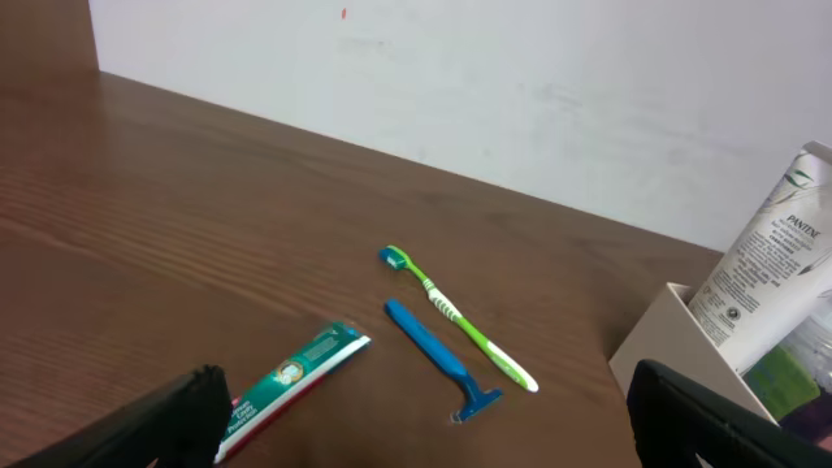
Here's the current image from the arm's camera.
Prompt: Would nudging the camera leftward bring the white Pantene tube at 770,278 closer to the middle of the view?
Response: no

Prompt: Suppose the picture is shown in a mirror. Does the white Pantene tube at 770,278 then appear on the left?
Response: yes

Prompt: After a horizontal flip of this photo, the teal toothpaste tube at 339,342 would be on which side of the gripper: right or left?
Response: right

